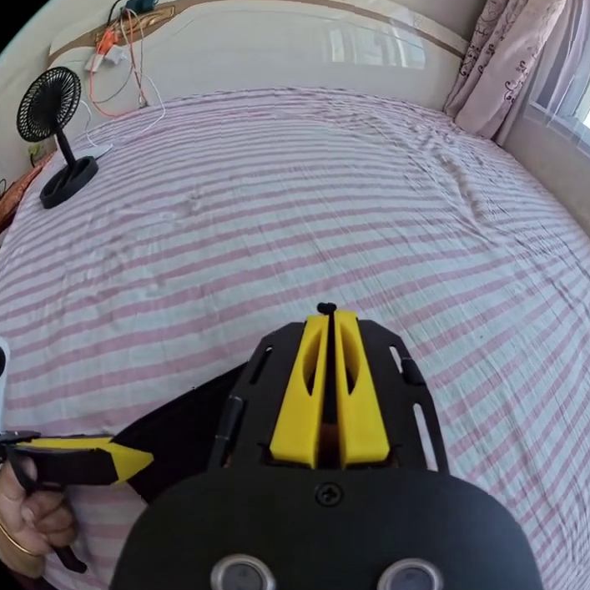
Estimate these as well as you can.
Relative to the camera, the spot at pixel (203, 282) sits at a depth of 23.2 cm.
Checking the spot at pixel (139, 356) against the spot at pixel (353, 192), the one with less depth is the spot at pixel (139, 356).
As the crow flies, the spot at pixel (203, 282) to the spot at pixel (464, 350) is 28.1 cm.
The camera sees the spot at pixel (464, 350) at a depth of 19.6 cm.
